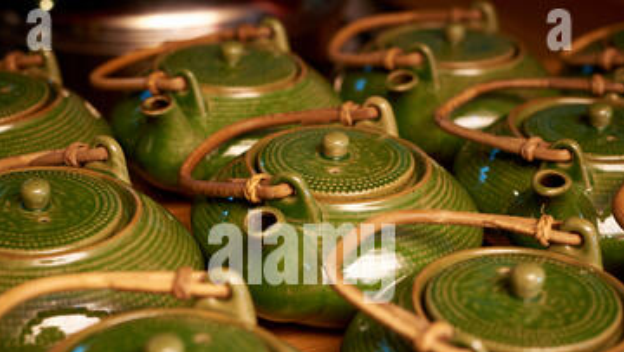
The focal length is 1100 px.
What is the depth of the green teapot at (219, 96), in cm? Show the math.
Edge pixels: (116, 139), (289, 42)
Actual size ~ 11.7 cm
Size in pixels = sqrt((289 - 116)**2 + (139 - 42)**2) = 198 px
Depth = focal length * actual size / size in pixels = 1100 * 11.7 / 198 = 65.0 cm
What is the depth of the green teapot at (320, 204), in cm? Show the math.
Edge pixels: (210, 265), (413, 144)
Actual size ~ 11.6 cm
Size in pixels = sqrt((413 - 210)**2 + (265 - 144)**2) = 236 px
Depth = focal length * actual size / size in pixels = 1100 * 11.6 / 236 = 54.1 cm
